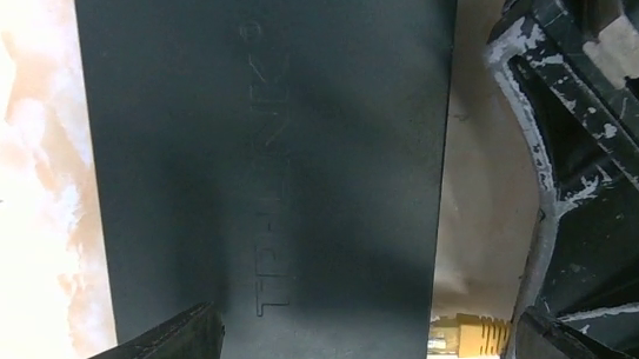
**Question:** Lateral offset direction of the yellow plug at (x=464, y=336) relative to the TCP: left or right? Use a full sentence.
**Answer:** Measured against the claw, the yellow plug at (x=464, y=336) lies right.

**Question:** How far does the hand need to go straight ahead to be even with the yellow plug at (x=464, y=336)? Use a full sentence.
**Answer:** Only counting the approach direction, the yellow plug at (x=464, y=336) is forward of the fingertip plane by 0.9 centimeters.

